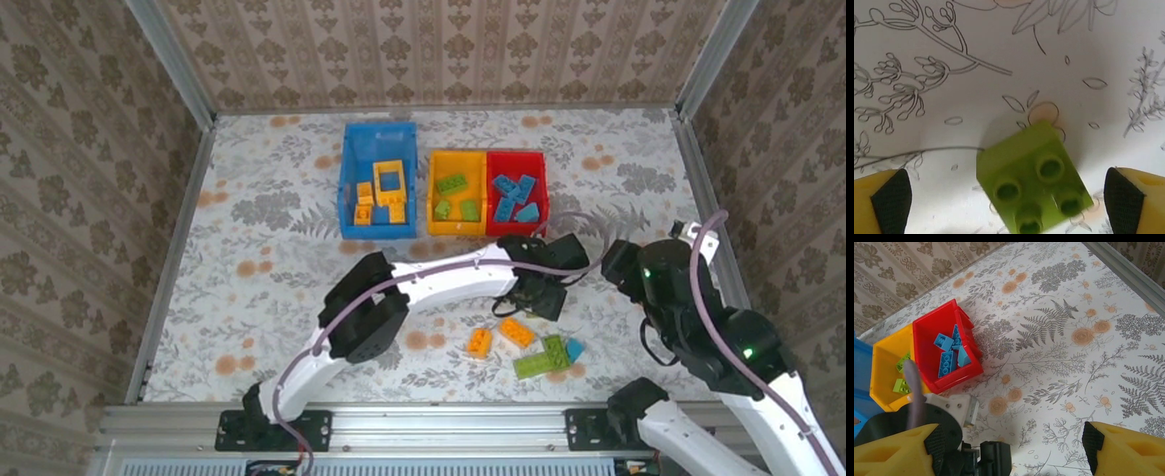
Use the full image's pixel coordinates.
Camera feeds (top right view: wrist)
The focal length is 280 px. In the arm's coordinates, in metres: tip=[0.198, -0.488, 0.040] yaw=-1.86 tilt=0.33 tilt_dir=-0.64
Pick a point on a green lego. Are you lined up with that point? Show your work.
Green lego: at (1032, 192)
Spot straight below the gripper: (1007, 181)
Gap right in the picture ≈ 0.009 m
Gap up in the picture ≈ -0.005 m
Picture right, in the arm's axes = (cos(yaw), sin(yaw)) = (cos(-1.86), sin(-1.86)) = (-0.285, -0.958)
Picture up, in the arm's axes = (-sin(yaw), cos(yaw)) = (0.958, -0.285)
Move = gap right · picture right + gap up · picture up = 0.009 · (-0.285, -0.958) + (-0.005) · (0.958, -0.285) = (-0.007, -0.007) m
Target = tip + move = (0.198, -0.488) + (-0.007, -0.007) = (0.191, -0.495) m
Distance to move = √((-0.007)² + (-0.007)²) = 0.010 m
Lined up (within 0.02 m)? 0.010 < 0.02, so yes
